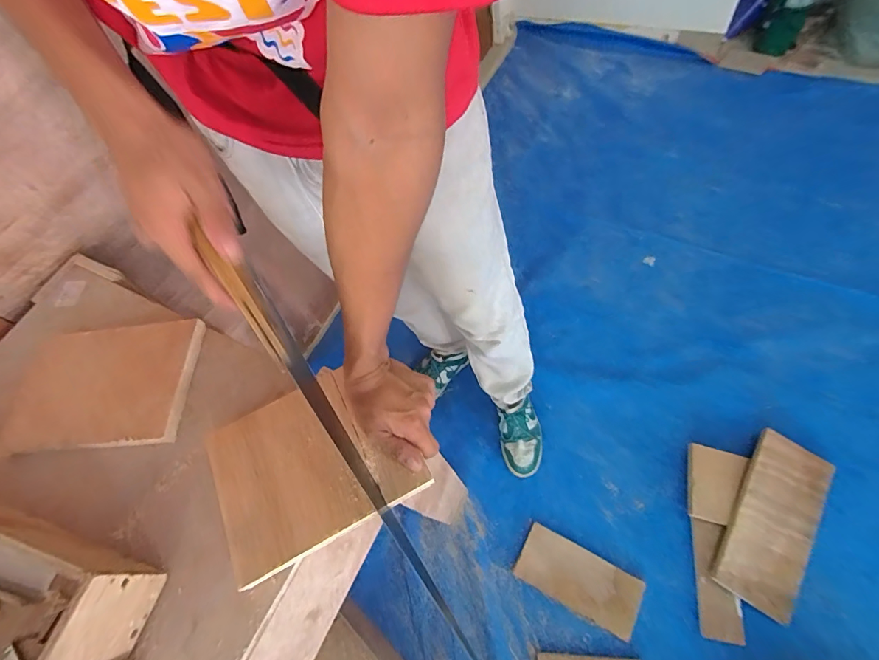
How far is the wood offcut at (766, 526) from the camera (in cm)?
96.9
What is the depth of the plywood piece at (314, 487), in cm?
45.9
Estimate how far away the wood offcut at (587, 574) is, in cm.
97.9
